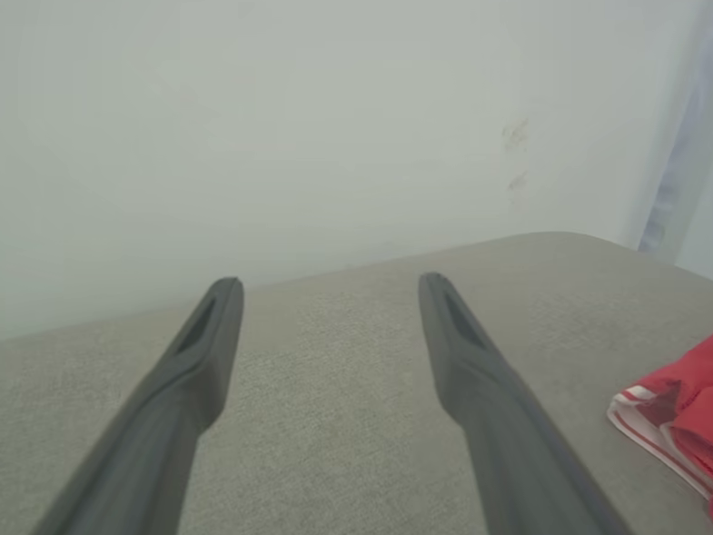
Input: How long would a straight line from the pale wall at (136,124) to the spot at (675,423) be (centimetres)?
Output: 53.6 centimetres
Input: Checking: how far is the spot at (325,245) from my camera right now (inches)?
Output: 25.8 inches
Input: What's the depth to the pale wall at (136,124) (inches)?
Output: 18.7 inches
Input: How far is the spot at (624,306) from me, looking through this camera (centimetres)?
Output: 43.1 centimetres
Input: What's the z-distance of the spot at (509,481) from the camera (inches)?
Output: 2.4 inches
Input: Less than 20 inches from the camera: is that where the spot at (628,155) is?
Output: no
